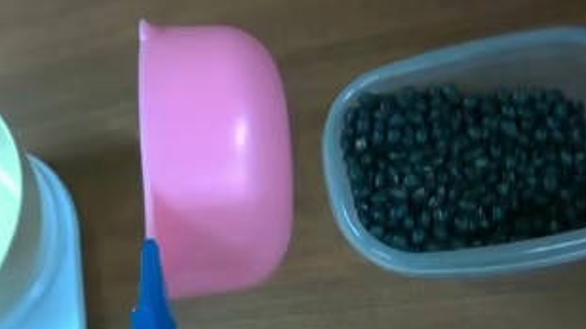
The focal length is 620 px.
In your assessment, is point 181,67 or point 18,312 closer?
point 181,67

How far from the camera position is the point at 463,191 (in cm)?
34.5

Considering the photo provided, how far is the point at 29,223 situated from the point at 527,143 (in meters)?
0.288

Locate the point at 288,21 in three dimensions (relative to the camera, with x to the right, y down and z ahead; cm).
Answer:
(-0.6, -10.3, 46.3)

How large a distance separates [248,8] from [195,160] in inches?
14.14

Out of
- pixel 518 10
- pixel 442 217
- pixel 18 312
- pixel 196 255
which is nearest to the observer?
pixel 196 255

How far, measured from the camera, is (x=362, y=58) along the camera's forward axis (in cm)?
44.5

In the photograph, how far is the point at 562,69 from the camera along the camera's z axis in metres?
0.368

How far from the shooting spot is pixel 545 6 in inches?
17.52

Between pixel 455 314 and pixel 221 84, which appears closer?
pixel 221 84

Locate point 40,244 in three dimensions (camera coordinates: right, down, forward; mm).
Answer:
(-158, 50, 365)

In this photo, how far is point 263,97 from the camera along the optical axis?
13.8 centimetres

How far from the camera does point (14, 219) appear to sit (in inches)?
12.34

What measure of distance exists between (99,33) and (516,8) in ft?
0.973

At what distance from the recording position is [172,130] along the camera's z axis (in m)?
0.132

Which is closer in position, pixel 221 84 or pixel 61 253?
pixel 221 84

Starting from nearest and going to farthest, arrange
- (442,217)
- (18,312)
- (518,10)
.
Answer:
(442,217) → (18,312) → (518,10)

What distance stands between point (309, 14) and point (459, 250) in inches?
8.62

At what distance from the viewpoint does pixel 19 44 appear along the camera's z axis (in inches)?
19.00

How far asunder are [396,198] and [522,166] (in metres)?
0.079

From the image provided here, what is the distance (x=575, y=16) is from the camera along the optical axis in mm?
440

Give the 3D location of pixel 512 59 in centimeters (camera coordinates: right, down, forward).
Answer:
(11.4, -5.5, 36.1)

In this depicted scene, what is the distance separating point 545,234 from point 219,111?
0.866 ft
